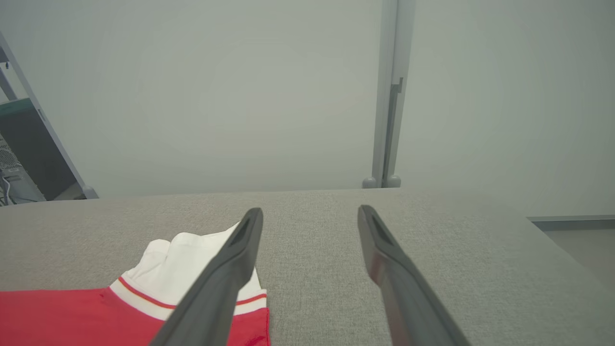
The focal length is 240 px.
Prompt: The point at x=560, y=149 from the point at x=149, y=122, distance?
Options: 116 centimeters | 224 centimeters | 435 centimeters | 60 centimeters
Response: 116 centimeters

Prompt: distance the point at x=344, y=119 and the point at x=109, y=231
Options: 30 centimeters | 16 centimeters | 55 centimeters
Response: 55 centimeters

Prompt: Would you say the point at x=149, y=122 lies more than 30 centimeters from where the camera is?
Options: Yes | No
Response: Yes

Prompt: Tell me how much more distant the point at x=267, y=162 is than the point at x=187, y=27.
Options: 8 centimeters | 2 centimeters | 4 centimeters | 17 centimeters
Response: 17 centimeters

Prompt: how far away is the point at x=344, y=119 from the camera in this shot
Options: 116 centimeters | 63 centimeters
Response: 63 centimeters

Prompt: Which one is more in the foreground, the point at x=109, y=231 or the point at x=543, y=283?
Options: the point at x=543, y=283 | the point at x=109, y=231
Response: the point at x=543, y=283

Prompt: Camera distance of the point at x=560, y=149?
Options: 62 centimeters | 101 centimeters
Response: 62 centimeters

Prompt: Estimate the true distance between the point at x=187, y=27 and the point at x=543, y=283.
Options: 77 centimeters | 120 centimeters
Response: 77 centimeters

